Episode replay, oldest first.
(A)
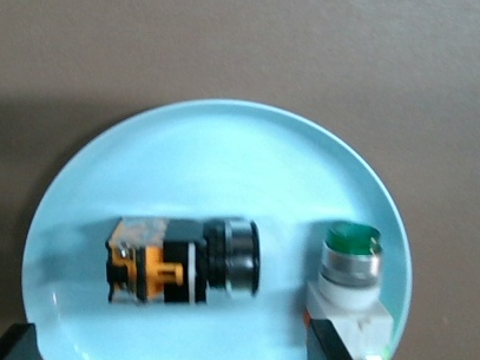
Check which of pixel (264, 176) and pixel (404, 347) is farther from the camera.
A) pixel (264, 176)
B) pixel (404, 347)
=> B)
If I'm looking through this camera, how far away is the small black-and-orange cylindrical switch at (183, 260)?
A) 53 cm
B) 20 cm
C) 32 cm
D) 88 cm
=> B)
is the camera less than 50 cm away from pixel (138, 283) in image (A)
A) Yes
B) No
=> A)
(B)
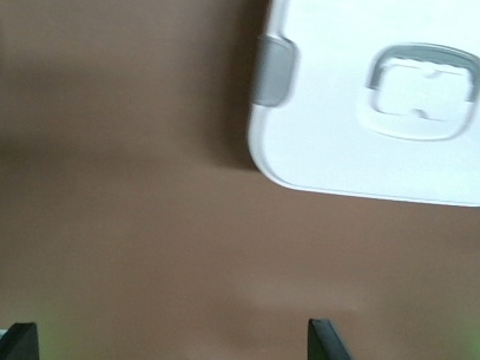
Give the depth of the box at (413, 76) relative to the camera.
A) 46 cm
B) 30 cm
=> A)
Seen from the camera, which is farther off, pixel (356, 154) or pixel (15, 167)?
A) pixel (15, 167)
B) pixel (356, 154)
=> A)
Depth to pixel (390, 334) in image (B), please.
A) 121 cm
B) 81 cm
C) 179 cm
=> B)
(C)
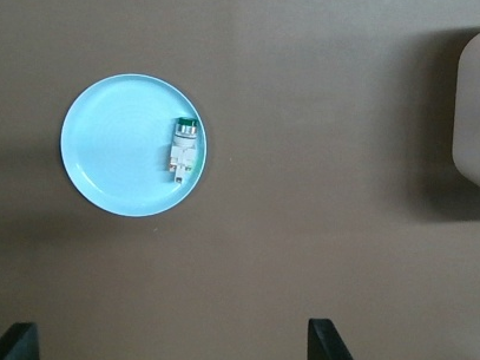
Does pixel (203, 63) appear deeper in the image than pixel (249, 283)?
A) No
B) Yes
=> A)
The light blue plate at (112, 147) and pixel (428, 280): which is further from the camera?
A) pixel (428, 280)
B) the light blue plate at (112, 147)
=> A)
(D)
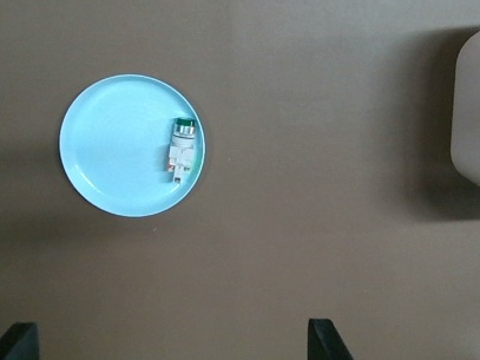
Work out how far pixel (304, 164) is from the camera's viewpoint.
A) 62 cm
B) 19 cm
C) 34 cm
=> A)
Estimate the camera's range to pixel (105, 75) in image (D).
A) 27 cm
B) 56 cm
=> B)
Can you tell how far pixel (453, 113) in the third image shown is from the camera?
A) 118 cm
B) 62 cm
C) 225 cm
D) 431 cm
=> B)
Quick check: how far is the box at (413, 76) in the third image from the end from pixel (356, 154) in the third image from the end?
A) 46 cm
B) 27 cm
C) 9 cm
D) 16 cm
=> C)
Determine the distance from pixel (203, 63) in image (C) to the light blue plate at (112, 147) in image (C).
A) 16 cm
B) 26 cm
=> A)
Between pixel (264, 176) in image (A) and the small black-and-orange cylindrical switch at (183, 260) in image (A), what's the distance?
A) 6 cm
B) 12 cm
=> A)
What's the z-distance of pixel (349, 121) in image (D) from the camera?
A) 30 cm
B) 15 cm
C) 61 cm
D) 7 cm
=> C)
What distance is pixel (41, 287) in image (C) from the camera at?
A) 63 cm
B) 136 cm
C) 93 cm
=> A)
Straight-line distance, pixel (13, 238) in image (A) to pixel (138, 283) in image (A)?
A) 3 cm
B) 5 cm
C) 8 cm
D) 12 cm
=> C)
